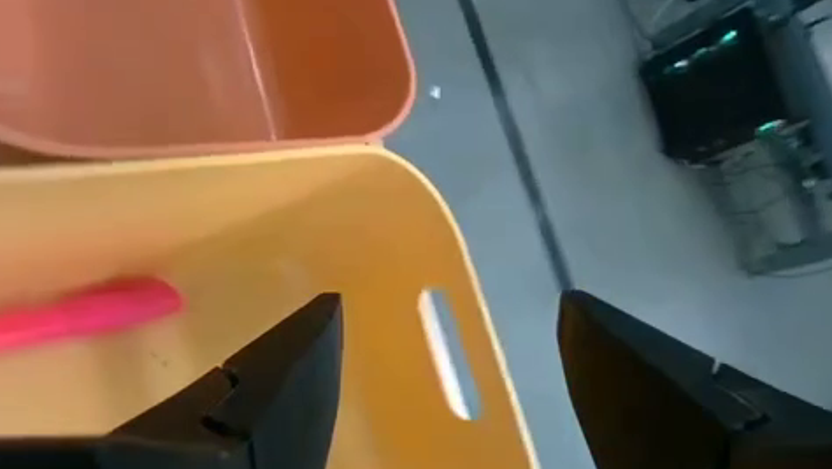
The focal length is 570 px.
**Question:** Looking down from my wrist, is the pink marker at column 9, row 327 off to my left?
A: Yes
B: No
**Answer:** A: Yes

**Question:** What distance along the pointing axis separates the jaws from the pink marker at column 9, row 327?
A: 2 cm
B: 5 cm
**Answer:** B: 5 cm

**Question:** In the eye-in-hand camera, how far vertically is the pink marker at column 9, row 327 from the gripper's approach line?
A: 3 cm up
B: 3 cm down
**Answer:** B: 3 cm down

